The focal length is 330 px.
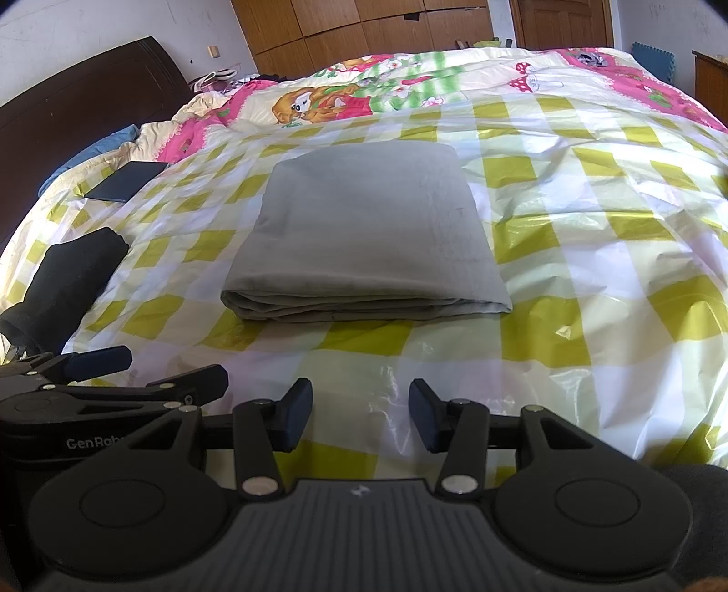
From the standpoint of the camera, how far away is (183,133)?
870mm

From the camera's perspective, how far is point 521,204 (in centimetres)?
27.7

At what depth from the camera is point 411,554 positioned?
40mm

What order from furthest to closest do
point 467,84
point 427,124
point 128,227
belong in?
point 467,84 > point 128,227 > point 427,124

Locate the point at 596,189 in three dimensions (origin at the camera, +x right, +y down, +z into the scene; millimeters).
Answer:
(232, -111, 255)

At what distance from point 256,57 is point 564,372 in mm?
2695

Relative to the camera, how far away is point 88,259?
1.300 ft

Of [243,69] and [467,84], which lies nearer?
[467,84]

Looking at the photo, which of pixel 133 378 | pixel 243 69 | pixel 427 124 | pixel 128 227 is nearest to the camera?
pixel 133 378

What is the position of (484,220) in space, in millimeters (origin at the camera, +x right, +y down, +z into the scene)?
(113, -74, 280)

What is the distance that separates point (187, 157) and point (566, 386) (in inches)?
35.53

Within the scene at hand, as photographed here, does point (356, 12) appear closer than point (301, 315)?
No

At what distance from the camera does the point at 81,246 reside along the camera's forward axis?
0.42m

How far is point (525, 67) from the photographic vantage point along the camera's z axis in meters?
0.60

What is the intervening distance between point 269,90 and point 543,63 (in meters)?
0.89

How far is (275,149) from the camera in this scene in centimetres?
49.2

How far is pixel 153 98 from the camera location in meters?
1.08

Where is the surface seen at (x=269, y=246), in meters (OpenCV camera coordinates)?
(-0.069, -0.046, 0.258)

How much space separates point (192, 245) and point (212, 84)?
1552mm

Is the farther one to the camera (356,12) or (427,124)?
(356,12)

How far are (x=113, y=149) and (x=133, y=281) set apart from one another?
0.73m

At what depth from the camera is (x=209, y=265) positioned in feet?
1.08

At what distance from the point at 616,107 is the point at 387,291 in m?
0.57
